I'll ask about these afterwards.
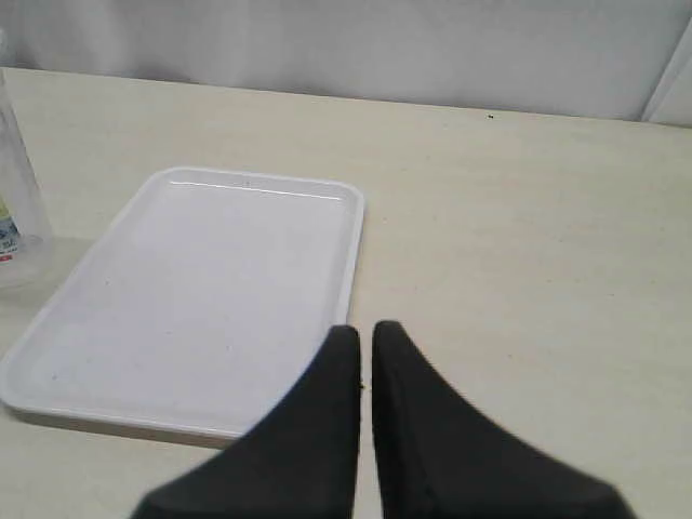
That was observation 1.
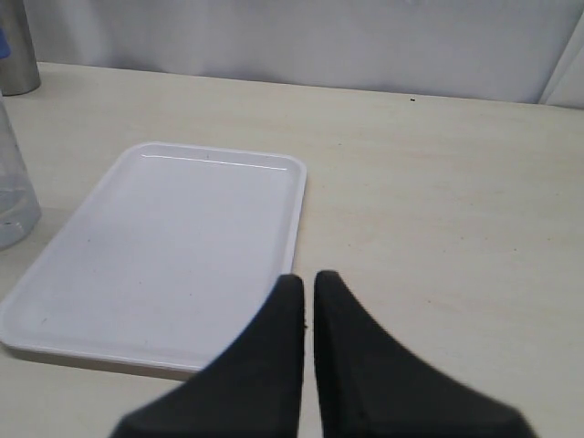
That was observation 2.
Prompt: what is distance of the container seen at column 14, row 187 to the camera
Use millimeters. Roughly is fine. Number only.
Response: 377

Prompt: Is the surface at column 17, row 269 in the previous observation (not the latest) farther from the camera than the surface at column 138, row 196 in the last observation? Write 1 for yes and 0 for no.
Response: 0

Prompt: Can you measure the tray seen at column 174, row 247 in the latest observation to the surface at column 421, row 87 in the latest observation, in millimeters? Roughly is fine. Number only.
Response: 460

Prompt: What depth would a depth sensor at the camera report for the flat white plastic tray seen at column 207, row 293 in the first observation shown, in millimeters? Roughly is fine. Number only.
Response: 399

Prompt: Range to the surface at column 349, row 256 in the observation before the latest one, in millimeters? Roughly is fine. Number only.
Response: 431

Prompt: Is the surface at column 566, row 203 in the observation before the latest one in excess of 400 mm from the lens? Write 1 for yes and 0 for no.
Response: 1

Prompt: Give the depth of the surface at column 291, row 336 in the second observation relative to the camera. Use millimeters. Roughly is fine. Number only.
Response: 83

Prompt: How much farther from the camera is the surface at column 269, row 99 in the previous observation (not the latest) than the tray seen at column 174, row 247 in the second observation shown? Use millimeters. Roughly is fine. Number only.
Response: 285

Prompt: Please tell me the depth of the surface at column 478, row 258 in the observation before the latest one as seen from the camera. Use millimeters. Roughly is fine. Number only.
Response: 448

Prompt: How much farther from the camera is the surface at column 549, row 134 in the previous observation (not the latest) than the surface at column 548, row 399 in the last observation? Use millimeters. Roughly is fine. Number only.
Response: 332

